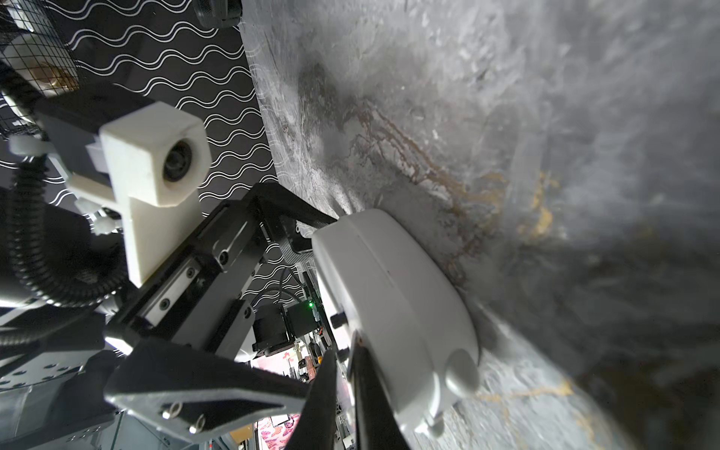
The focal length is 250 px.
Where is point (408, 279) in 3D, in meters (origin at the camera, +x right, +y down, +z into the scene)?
(0.022, 0.020, 0.093)

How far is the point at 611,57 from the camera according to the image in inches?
1.59

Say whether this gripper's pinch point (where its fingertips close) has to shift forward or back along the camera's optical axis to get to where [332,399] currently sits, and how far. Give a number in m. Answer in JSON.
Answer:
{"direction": "back", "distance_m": 0.024}

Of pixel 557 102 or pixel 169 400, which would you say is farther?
pixel 169 400

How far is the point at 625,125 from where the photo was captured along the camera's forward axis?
41mm

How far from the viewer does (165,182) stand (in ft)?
0.358

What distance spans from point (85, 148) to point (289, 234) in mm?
122

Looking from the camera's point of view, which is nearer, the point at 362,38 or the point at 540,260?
the point at 540,260

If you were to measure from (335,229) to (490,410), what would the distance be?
9.0 cm

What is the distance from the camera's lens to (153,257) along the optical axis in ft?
0.431

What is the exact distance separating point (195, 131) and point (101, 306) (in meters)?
0.106

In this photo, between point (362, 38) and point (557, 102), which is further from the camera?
point (362, 38)

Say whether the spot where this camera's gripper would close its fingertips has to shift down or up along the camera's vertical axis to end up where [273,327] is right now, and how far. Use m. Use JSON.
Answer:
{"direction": "down", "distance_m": 0.150}

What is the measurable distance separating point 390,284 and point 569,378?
0.052 metres

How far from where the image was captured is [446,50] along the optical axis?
6.8cm

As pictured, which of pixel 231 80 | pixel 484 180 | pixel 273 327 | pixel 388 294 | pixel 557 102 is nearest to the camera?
pixel 557 102

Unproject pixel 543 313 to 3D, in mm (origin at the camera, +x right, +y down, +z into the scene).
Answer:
(50, 22, 64)

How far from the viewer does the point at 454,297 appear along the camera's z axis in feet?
0.298

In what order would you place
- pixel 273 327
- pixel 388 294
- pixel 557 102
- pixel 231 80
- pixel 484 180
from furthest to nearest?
pixel 231 80 > pixel 273 327 > pixel 388 294 > pixel 484 180 > pixel 557 102

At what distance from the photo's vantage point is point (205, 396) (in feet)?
0.350

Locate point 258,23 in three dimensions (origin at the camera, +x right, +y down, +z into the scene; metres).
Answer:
(-0.098, -0.201, 0.275)

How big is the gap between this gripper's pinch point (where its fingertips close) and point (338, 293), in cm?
2.5

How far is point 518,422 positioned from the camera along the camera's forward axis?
0.084 m

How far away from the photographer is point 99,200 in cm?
11.4

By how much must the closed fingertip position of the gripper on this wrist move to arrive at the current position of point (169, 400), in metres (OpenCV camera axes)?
(-0.076, 0.020, 0.010)

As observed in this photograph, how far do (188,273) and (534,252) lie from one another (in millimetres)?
159
